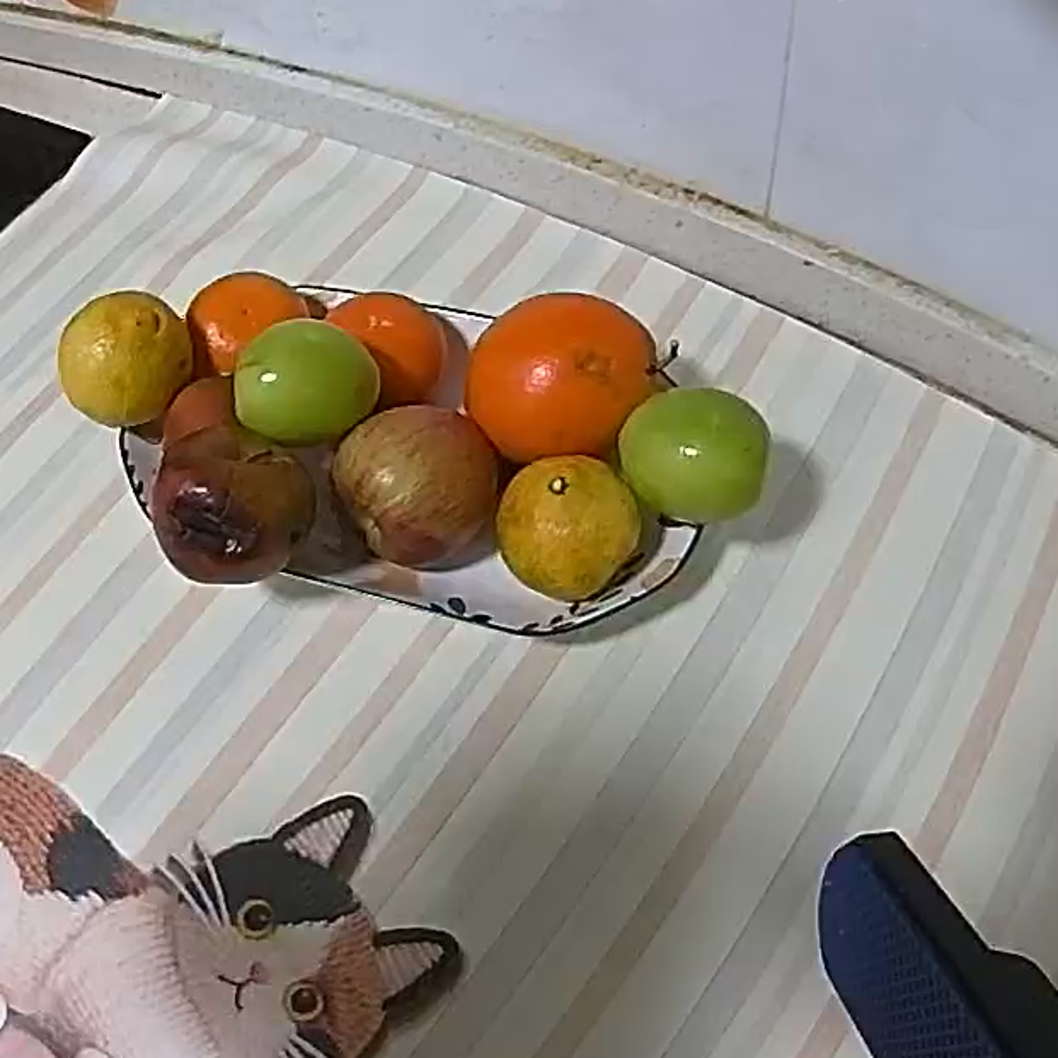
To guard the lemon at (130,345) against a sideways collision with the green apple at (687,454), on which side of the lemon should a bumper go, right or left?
right
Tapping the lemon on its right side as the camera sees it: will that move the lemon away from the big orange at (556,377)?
yes
